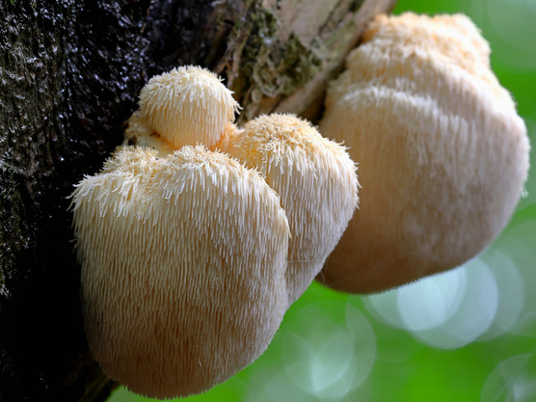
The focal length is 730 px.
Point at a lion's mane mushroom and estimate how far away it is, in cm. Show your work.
Position in the image: (201, 234)
Edge pixels: (129, 388), (259, 119)
Span in the image = √((259 − 129)² + (388 − 119)²) = 299 px
True span ≈ 13.0 cm
Distance = focal length × true span / span in the image = 730 × 13.0 / 299 = 31.7 cm
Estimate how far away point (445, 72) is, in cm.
42.9
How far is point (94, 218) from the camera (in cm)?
30.9
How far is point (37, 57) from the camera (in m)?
0.315
